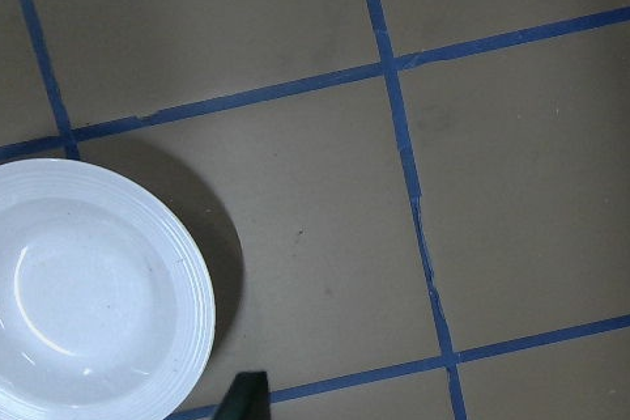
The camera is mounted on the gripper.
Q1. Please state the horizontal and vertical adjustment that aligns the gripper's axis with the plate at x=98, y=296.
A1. 24.9 cm left, 7.9 cm down

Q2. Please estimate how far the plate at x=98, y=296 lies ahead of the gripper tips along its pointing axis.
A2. 30.0 cm

